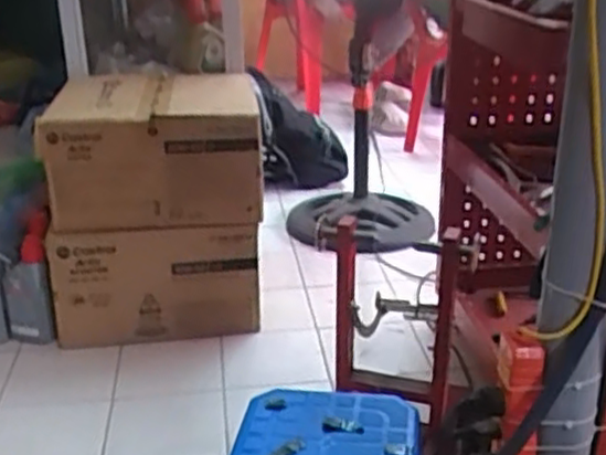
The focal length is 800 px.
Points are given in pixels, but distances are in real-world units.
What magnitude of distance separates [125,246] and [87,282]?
11.3 centimetres

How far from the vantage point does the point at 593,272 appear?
81.5 centimetres

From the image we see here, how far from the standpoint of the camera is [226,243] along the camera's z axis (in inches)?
65.25

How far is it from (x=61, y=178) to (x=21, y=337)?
37.7 cm

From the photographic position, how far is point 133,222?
1.617 metres

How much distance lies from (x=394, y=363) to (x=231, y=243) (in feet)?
1.376

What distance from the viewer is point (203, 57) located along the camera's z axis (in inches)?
82.89

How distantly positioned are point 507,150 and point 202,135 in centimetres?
60.1

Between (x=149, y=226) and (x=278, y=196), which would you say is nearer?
(x=149, y=226)

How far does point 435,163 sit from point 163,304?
1.423 meters

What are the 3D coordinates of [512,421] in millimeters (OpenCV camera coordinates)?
(240, 221, 900)

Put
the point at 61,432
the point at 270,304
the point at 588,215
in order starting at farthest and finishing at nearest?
the point at 270,304, the point at 61,432, the point at 588,215

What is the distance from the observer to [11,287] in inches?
67.88

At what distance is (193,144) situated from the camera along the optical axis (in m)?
1.581

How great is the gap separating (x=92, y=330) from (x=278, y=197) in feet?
3.249

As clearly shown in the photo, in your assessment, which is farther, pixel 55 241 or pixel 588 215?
pixel 55 241

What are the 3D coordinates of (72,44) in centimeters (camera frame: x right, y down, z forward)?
(-58.2, -46.2, 203.9)

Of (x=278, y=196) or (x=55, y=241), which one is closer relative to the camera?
(x=55, y=241)

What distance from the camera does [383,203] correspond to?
2373 mm

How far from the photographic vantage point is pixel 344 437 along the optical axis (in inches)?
37.50

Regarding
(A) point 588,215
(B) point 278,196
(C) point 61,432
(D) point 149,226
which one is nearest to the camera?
(A) point 588,215

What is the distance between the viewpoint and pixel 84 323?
1.693 metres

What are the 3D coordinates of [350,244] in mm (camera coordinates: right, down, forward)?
(75, 27, 1260)
